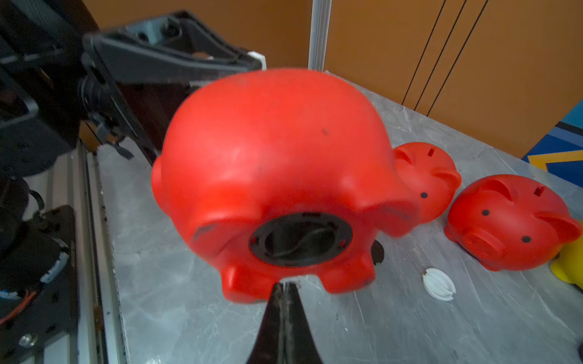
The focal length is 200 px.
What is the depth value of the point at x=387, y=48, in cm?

56.2 cm.

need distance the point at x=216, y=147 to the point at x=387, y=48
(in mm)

665 mm.

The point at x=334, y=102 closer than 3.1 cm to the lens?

No.

